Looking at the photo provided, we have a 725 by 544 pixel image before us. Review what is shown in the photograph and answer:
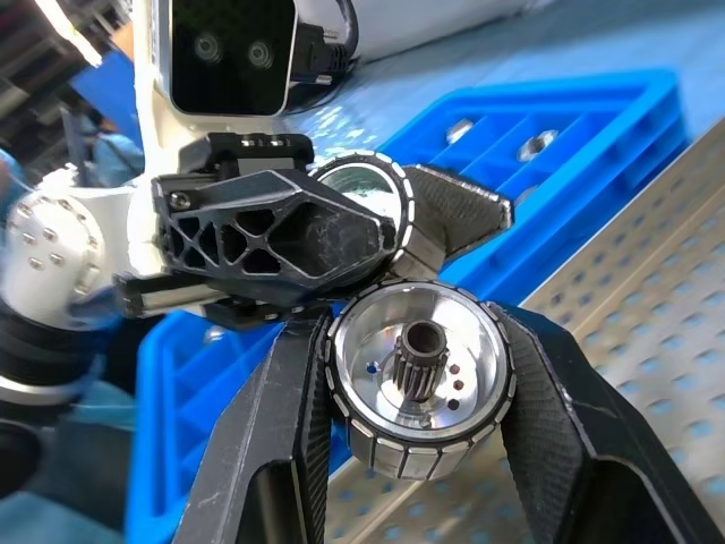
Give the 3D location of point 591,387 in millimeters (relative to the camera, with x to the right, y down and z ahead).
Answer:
(36, 17, 68)

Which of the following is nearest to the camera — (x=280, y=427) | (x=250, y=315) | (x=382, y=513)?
(x=280, y=427)

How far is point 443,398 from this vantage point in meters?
0.083

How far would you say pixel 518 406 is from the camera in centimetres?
8.2

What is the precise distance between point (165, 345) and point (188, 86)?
29.0 centimetres

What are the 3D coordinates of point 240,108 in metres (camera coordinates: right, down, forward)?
(-0.038, -0.056, 0.146)

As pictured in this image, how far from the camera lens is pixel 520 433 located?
0.265 ft

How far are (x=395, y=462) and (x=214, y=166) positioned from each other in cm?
9.4

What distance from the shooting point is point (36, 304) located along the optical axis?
200mm

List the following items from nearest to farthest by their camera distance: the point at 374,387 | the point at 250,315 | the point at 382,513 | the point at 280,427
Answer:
1. the point at 280,427
2. the point at 374,387
3. the point at 250,315
4. the point at 382,513

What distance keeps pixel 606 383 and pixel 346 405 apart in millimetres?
42

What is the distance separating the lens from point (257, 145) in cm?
13.0

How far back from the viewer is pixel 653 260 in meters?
0.216

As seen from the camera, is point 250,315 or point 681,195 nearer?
point 250,315

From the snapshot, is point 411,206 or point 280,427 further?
point 411,206

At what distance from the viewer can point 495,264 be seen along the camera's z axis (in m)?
0.214

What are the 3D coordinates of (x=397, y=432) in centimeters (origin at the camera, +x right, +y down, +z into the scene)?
(0.7, 2.7, 7.7)

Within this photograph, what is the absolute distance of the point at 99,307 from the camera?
0.667ft

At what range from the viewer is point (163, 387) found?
0.321 metres

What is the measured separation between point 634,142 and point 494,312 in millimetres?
192

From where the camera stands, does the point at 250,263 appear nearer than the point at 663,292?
Yes

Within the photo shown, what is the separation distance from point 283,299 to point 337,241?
0.075ft

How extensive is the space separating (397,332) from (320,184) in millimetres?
34
